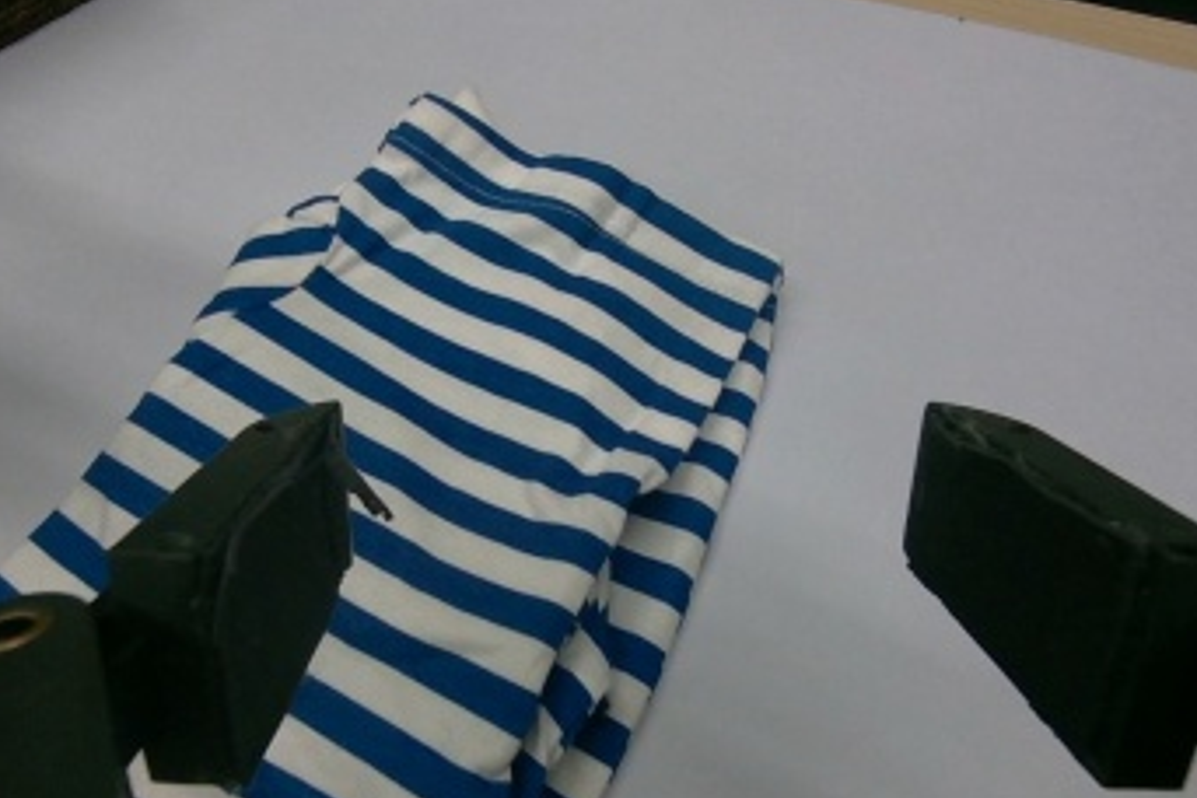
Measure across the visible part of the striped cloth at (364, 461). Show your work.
True span ~ 15.0 cm
Endpoints: (192, 329), (652, 684)
Span in the image = sqrt((652 - 192)**2 + (684 - 329)**2) = 581 px
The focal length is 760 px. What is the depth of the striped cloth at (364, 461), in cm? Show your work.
Depth = focal length * true span / span in the image = 760 * 15.0 / 581 = 19.6 cm
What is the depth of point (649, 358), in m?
0.212
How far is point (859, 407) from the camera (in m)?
0.220
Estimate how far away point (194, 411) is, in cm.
19.5
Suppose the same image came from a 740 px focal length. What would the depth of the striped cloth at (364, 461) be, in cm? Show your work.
Depth = focal length * true span / span in the image = 740 * 15.0 / 581 = 19.1 cm
